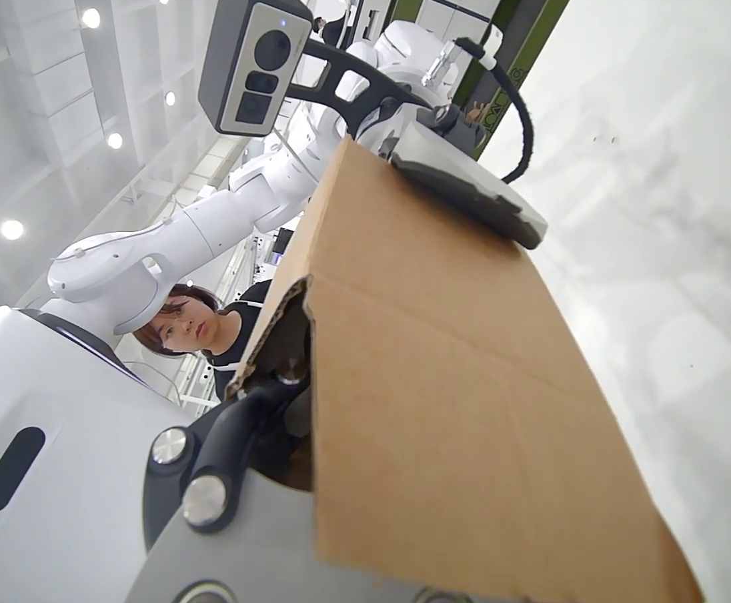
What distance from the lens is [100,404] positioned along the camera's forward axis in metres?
0.294

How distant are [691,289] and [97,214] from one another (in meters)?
5.202

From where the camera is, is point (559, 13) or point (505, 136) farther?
point (559, 13)

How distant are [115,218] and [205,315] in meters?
4.521

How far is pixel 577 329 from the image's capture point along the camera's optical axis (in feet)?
0.906

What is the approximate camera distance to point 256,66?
5.19 inches

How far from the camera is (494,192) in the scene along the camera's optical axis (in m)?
0.092

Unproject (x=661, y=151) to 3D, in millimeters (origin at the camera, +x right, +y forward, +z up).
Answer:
(221, 221, 111)

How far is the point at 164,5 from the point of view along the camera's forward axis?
3.299 meters

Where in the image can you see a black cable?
(527, 125)

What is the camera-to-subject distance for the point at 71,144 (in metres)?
3.067

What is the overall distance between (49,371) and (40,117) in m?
4.342

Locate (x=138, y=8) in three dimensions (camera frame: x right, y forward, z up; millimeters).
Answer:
(-2636, 3016, 3397)

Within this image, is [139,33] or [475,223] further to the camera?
[139,33]

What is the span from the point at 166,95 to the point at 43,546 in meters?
5.472

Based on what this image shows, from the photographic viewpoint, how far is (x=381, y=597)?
0.051 meters

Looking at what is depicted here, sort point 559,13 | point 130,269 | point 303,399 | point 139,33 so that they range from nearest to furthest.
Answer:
1. point 303,399
2. point 130,269
3. point 559,13
4. point 139,33

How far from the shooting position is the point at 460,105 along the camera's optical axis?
931 millimetres
